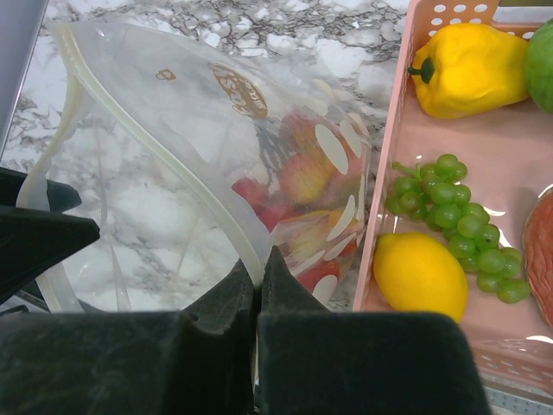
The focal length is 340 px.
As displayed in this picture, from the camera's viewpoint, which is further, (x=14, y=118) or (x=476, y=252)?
(x=14, y=118)

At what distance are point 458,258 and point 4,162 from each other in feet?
1.98

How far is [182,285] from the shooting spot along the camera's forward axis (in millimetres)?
392

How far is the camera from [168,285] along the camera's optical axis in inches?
15.65

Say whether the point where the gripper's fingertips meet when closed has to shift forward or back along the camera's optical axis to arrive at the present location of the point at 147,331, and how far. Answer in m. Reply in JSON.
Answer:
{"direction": "back", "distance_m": 0.117}

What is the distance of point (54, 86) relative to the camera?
47.9cm

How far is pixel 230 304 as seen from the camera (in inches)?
3.29

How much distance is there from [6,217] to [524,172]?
14.67 inches

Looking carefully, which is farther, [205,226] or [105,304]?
[105,304]

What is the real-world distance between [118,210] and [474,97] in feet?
1.33

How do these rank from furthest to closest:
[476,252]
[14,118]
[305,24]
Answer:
[14,118] > [305,24] > [476,252]

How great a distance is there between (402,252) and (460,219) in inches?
2.02

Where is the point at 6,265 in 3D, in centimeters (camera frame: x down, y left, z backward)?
(2.4, 11.9, -14.6)

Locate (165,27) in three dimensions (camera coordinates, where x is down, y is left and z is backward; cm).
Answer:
(-23.5, 14.7, -43.2)

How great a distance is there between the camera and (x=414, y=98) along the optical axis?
1.089ft

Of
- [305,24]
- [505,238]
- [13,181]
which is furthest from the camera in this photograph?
[305,24]

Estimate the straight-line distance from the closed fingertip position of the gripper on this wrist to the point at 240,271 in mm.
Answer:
39

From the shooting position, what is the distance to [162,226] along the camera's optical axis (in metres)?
0.41

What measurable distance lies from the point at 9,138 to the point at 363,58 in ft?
1.68

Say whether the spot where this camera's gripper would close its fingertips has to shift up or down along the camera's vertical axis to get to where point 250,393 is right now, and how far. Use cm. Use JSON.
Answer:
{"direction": "down", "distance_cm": 2.1}

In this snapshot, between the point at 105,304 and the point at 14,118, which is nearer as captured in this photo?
the point at 105,304

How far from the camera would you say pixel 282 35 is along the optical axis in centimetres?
38.4

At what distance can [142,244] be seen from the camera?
413 millimetres

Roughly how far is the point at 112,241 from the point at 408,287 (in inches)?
13.87

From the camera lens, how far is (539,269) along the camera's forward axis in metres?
0.27

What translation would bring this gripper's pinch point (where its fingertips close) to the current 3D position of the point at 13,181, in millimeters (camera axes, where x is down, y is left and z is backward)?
(-33, 126, -16)

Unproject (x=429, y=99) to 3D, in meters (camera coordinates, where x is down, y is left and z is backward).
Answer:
(-0.096, -0.131, -0.293)
